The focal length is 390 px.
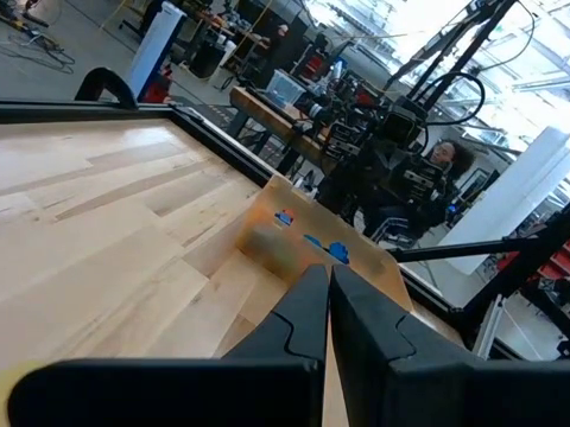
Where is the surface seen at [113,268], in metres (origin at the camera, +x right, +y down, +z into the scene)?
(-0.150, 0.049, 0.340)

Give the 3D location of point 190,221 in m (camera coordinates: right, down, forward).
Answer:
(-0.118, 0.010, 0.488)

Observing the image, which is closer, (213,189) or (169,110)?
(213,189)

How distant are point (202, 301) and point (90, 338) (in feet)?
0.390

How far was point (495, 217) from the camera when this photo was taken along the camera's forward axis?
440.2cm

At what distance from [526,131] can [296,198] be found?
5132 mm

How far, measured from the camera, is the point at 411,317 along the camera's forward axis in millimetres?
72

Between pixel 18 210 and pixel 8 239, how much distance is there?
0.039 m

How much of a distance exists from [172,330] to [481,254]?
2.058 ft

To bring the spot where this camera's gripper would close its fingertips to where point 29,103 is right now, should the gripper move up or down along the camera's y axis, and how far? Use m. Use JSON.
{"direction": "up", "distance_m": 0.147}

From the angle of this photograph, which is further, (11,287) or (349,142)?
(349,142)

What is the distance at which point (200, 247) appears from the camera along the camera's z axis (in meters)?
0.451

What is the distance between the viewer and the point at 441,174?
57.5 centimetres

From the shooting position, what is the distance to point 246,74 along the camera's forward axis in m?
4.912

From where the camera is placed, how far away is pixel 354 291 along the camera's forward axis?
0.086m

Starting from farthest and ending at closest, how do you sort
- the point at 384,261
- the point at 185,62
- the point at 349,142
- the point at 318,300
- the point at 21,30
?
the point at 185,62
the point at 21,30
the point at 384,261
the point at 349,142
the point at 318,300

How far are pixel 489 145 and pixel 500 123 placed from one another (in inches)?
12.62

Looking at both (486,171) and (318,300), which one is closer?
(318,300)

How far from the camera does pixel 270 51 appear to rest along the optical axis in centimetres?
473.7

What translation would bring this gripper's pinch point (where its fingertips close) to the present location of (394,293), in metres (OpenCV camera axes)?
(0.153, 0.101, 0.464)

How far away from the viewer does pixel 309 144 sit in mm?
1843

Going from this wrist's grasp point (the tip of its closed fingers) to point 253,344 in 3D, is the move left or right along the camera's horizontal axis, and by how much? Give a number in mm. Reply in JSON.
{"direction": "left", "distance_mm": 18}

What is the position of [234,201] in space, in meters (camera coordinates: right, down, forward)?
(-0.081, -0.020, 0.630)

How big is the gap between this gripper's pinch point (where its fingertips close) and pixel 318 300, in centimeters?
3.0

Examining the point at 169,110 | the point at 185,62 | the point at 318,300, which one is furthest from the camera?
the point at 185,62

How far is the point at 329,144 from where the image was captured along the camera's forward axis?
596mm

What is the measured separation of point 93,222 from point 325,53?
459.0cm
